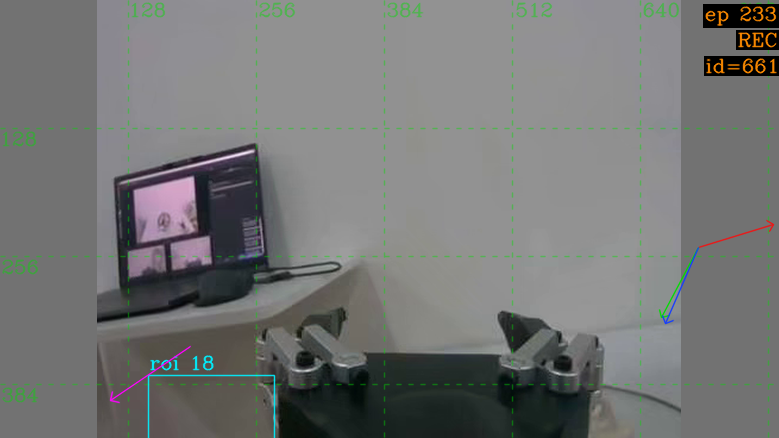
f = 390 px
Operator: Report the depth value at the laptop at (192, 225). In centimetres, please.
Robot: ~81.7 cm
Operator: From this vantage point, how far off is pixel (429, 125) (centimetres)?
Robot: ~72.7 cm
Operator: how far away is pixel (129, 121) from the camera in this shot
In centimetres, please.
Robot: ~90.2 cm
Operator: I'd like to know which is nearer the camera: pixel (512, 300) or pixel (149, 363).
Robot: Pixel (512, 300)
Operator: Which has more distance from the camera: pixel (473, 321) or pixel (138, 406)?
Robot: Pixel (138, 406)
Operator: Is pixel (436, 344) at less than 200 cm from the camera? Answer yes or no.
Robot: Yes
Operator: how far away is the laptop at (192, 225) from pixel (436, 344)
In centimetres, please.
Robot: ~54.8 cm
